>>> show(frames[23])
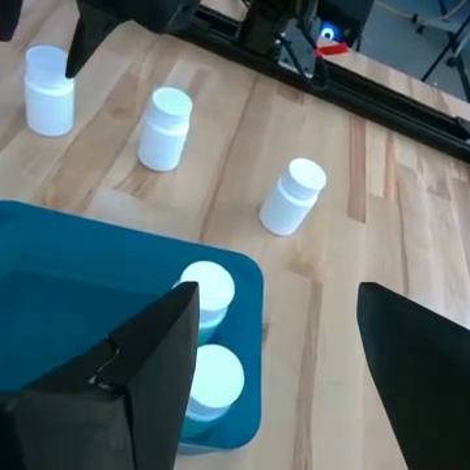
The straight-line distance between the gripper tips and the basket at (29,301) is 25 centimeters.
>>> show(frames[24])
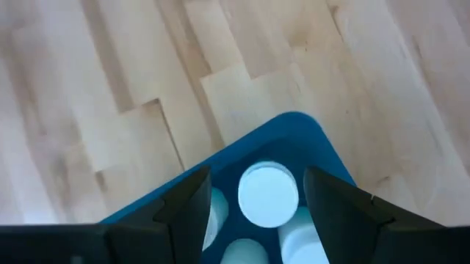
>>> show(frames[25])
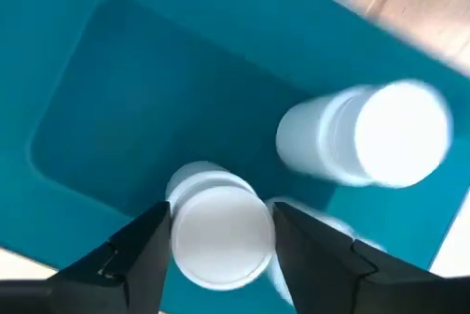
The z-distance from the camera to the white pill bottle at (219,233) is 10 centimeters.
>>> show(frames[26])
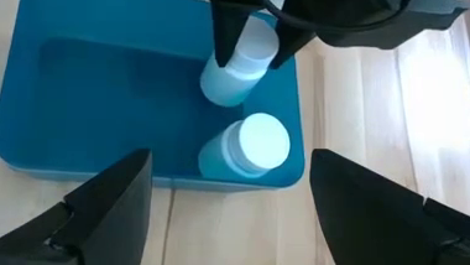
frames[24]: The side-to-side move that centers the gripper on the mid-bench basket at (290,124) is 4 centimeters to the right.
